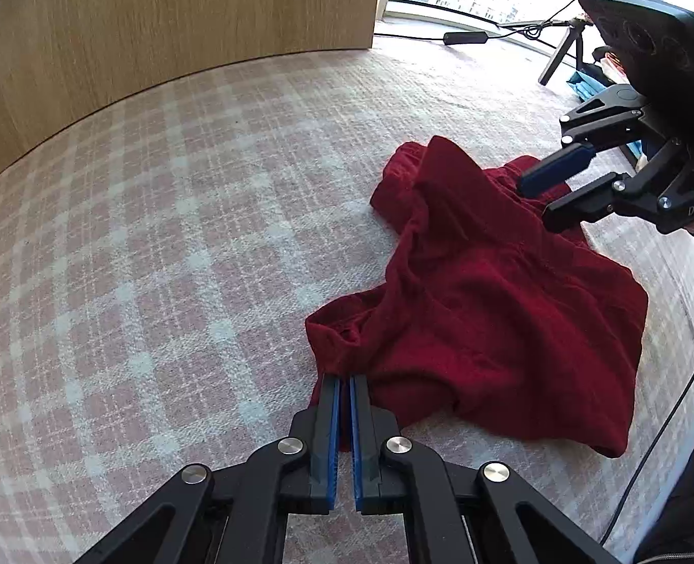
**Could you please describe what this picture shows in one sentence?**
A black robotic gripper is holding the edge of a crumpled dark red cloth on a checked fabric surface, with a second gripper reaching in from the right.

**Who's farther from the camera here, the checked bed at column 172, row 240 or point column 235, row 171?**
Point column 235, row 171.

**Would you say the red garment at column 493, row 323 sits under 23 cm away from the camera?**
Yes.

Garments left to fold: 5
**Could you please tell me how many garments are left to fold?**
5 garments

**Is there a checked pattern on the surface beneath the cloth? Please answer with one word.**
Yes

